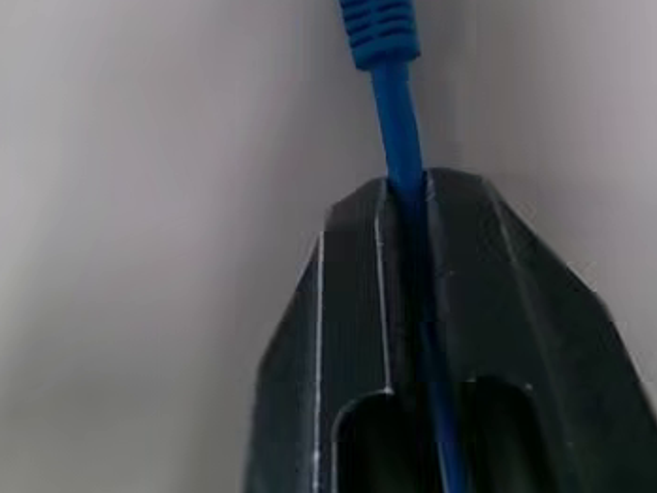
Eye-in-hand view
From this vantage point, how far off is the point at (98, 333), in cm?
10.6 centimetres
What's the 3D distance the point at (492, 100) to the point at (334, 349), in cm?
5.2 centimetres
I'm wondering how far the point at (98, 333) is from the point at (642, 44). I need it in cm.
8.6 centimetres
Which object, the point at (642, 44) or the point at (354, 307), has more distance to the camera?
The point at (642, 44)
